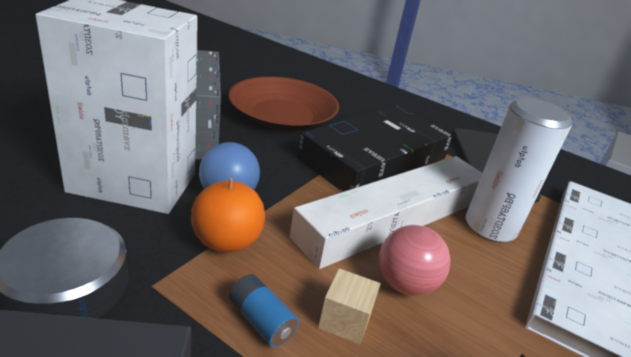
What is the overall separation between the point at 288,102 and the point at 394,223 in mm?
289

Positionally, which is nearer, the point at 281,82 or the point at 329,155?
the point at 329,155

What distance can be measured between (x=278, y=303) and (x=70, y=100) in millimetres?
235

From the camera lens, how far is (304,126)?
1.930ft

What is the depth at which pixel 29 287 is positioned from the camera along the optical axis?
313mm

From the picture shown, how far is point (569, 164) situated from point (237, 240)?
481mm

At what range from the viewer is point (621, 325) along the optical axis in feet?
1.268

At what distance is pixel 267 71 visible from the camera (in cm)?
76.4

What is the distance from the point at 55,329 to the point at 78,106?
8.11 inches

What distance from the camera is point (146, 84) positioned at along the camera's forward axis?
379 millimetres

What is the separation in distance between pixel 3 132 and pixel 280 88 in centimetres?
33.5

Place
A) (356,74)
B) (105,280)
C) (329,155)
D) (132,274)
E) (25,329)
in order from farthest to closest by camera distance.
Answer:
(356,74) → (329,155) → (132,274) → (105,280) → (25,329)

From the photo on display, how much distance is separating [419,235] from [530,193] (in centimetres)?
13.6

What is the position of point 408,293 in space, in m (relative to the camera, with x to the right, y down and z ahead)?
(0.073, 0.090, 0.385)

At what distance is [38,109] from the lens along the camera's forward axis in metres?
0.565

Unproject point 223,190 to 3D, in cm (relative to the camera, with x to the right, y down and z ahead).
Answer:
(-7.4, 0.9, 39.3)

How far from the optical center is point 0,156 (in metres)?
0.481

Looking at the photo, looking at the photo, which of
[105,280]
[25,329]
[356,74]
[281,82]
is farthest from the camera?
[356,74]

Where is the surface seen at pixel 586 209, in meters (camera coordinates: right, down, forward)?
(0.290, 0.033, 0.525)

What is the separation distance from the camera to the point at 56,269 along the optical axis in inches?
12.93

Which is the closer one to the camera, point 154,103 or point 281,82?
point 154,103

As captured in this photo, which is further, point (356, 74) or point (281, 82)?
point (356, 74)

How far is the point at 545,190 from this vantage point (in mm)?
583
